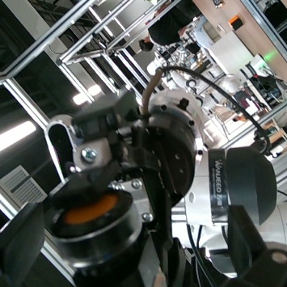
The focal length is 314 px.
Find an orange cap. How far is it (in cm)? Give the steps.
Position in the image: (91, 213)
Endpoints: (64, 222), (117, 200)
Apparent span = √((117 − 64)² + (222 − 200)²) = 57 px
Physical span ≈ 3.3 cm
Depth = focal length × physical span ÷ apparent span = 314 × 3.3 ÷ 57 = 18.2 cm
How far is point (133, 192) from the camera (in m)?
0.242
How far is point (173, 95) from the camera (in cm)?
34.8
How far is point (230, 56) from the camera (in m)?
2.930
